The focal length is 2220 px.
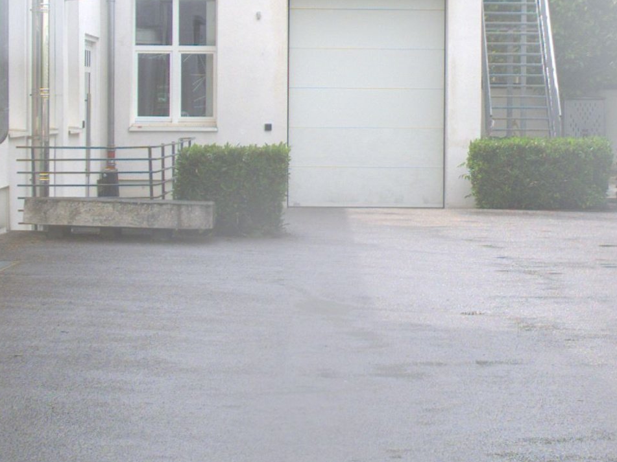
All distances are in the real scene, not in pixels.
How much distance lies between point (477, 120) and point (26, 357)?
2209 centimetres

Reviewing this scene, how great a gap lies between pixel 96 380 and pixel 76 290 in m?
4.93

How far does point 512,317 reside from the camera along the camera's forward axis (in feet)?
49.2

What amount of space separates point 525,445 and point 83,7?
1929 cm

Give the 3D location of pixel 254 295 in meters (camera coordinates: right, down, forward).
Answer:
(-0.40, 0.47, 16.39)

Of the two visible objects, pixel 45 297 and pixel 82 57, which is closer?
pixel 45 297

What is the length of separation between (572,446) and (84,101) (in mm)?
19237

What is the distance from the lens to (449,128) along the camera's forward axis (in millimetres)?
34436

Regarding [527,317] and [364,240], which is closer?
[527,317]

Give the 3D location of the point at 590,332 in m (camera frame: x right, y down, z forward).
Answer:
(1.79, 0.64, 14.08)

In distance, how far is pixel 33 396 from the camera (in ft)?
34.4

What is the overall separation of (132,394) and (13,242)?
410 inches

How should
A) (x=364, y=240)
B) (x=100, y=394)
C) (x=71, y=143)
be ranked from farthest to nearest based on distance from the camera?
(x=71, y=143)
(x=364, y=240)
(x=100, y=394)

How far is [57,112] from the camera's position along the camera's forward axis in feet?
82.0

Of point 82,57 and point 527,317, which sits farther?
point 82,57

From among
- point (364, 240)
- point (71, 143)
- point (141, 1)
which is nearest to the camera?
point (364, 240)

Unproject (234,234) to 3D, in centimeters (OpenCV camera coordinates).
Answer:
(-75, 3, 2262)

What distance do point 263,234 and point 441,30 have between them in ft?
40.5

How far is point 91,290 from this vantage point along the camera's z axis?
52.7ft

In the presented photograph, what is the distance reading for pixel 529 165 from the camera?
3175 centimetres

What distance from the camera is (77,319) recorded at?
13998 millimetres

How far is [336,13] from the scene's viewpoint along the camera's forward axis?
3438 centimetres

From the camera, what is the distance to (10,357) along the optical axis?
1208 centimetres
